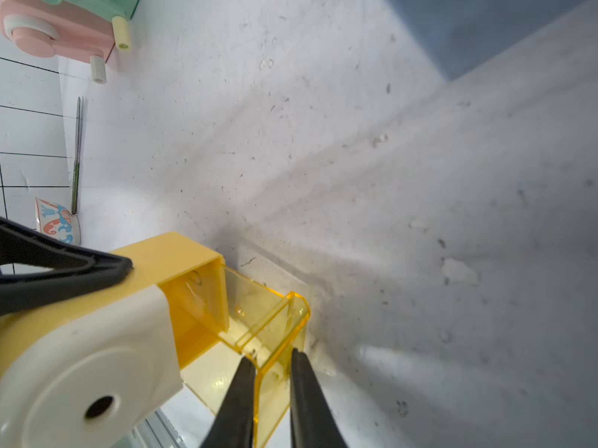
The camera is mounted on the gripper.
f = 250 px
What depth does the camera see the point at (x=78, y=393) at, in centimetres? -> about 7.1 cm
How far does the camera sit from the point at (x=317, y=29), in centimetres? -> about 9.2 cm
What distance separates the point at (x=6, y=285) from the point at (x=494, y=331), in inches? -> about 5.9 in
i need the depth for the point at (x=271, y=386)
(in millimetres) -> about 88 mm
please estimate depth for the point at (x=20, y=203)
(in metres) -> about 0.445 m
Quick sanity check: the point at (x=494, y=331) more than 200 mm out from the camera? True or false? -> false
